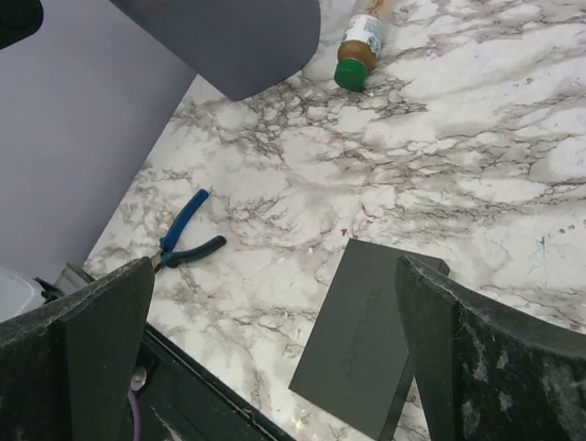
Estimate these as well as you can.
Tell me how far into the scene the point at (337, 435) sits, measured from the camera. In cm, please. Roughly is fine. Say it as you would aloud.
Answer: thirty-seven centimetres
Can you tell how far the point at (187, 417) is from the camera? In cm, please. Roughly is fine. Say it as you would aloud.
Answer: forty-eight centimetres
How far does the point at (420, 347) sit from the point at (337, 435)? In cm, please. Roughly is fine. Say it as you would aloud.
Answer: thirty centimetres
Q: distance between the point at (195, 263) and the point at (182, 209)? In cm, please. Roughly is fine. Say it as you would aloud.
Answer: twelve centimetres
